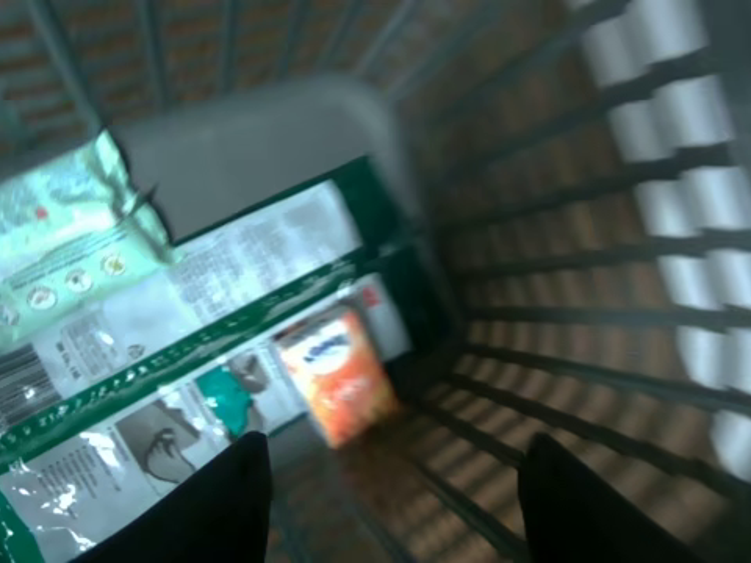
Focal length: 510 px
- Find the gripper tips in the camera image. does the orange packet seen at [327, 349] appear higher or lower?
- In the camera image, the orange packet seen at [327, 349] appears higher than the gripper tips.
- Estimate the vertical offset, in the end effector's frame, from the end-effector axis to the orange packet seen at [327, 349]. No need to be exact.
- For the arm to point straight at the orange packet seen at [327, 349], its up/down shift in the gripper frame is 100 millimetres down.
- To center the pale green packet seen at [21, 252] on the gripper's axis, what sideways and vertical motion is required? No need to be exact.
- Go 193 millimetres to the left and 29 millimetres down.
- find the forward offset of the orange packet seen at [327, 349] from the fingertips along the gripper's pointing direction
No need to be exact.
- Around 188 millimetres to go.
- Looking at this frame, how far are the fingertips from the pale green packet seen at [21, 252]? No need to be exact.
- Estimated at 259 millimetres.
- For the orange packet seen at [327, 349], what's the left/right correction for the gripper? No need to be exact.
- 39 millimetres to the left or so.
